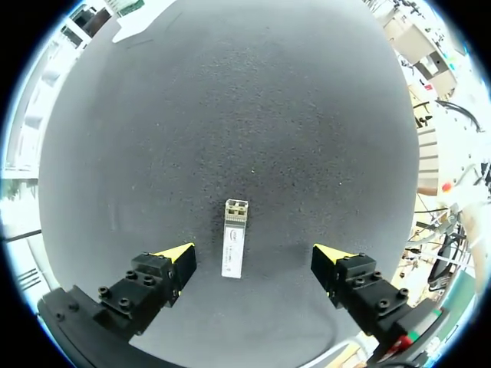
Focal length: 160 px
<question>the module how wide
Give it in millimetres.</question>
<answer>I'd say 14 mm.</answer>
